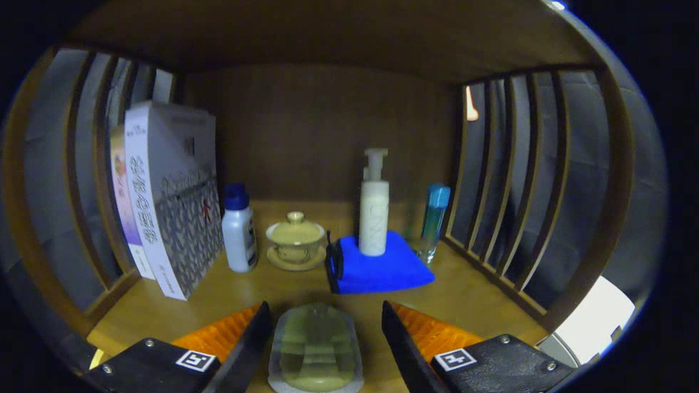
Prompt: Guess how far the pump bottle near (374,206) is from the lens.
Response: Its depth is about 32.8 centimeters.

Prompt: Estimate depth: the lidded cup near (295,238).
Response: I'd say 28.4 centimeters.

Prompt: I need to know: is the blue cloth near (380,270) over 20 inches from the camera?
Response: Nope

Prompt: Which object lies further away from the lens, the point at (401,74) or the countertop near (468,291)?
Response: The point at (401,74).

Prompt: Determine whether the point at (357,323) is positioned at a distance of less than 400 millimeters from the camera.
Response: Yep

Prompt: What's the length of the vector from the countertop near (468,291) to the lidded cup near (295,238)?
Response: About 25.4 centimeters apart.

